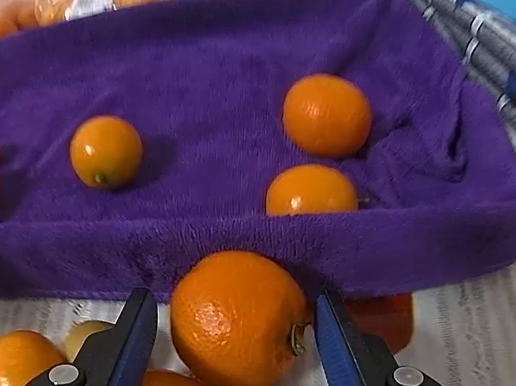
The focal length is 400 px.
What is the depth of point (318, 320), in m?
0.110
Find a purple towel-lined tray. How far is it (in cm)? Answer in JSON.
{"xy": [206, 124], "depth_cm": 20.8}
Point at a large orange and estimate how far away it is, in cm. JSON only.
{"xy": [235, 319], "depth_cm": 10.0}
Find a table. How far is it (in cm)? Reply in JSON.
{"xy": [509, 351], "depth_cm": 11.2}
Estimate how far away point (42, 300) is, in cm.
15.5
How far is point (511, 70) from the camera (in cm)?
16.5
